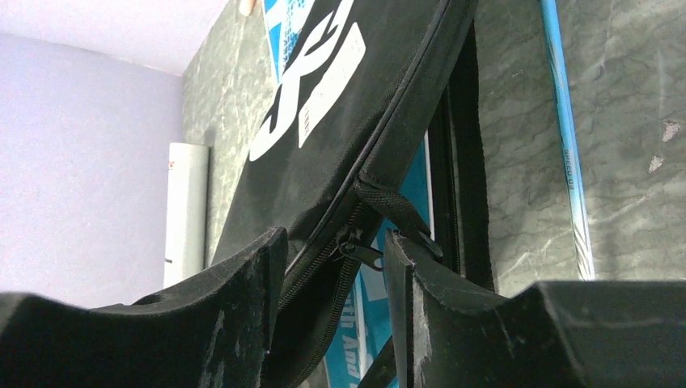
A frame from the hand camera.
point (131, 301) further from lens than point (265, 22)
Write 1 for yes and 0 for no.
1
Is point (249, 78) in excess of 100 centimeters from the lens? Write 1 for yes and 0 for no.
0
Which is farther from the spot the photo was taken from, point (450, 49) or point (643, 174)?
point (643, 174)
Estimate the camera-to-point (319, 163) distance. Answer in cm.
15 centimeters
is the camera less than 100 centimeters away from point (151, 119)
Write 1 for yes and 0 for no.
1
